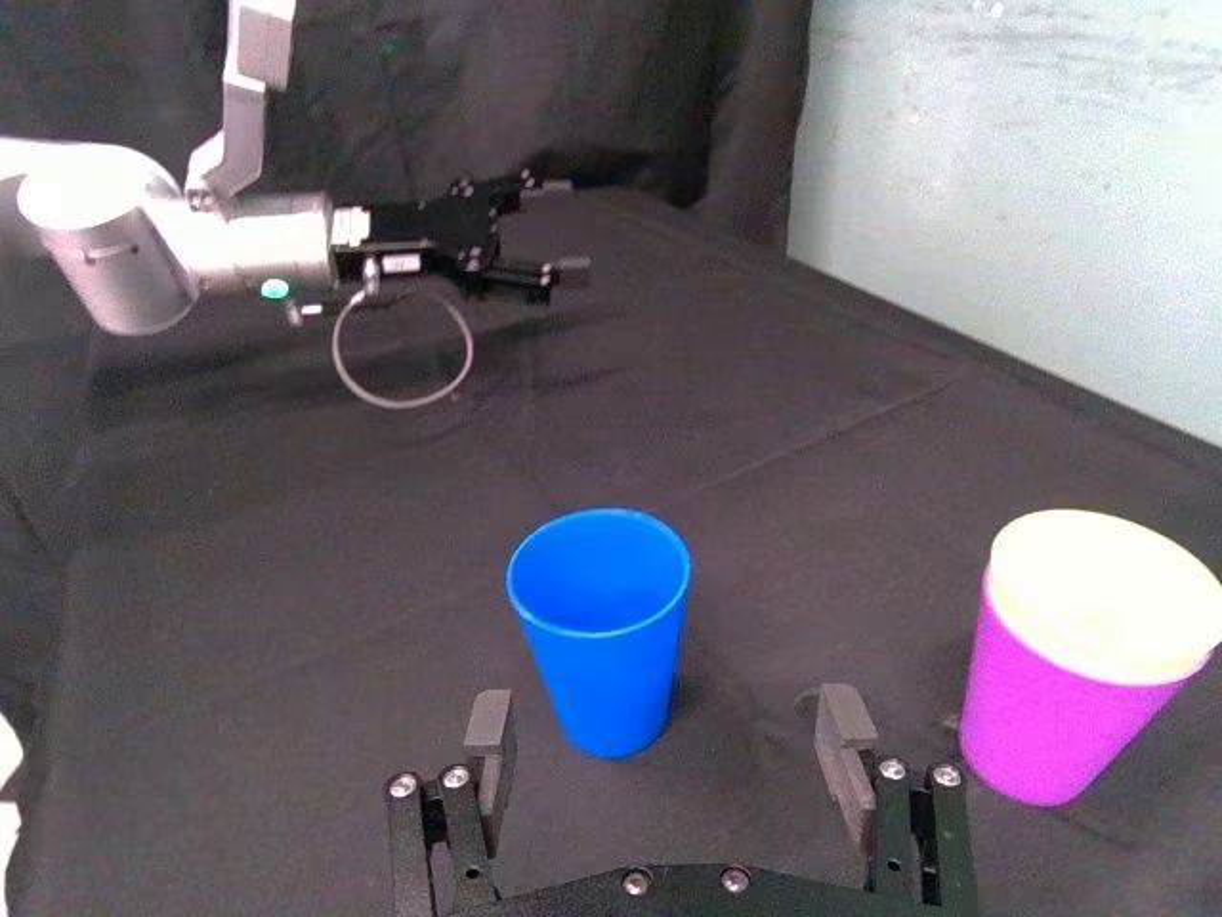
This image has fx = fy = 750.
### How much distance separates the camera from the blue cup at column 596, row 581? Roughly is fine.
30 cm.

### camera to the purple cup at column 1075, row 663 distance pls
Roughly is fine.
22 cm.

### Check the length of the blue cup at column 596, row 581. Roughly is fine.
9 cm.

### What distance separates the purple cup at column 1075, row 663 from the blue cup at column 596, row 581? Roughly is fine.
17 cm.

